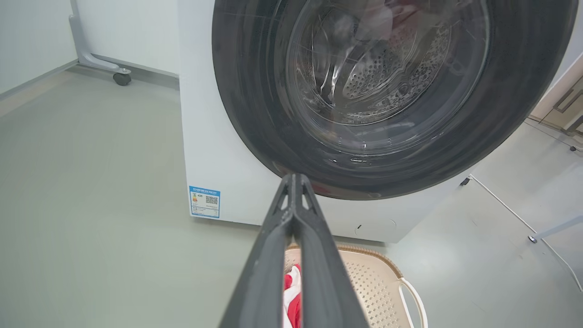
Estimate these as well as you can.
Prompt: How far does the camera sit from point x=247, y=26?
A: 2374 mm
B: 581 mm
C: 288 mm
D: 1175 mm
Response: C

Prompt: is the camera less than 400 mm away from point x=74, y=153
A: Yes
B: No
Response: B

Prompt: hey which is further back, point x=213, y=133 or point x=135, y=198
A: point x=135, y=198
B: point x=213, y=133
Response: A

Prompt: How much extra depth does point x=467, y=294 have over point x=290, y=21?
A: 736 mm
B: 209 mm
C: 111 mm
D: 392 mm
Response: D

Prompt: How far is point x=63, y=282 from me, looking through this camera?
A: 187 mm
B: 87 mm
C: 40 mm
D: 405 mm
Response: D

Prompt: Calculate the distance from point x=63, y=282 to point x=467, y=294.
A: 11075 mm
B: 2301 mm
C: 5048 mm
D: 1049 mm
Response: D

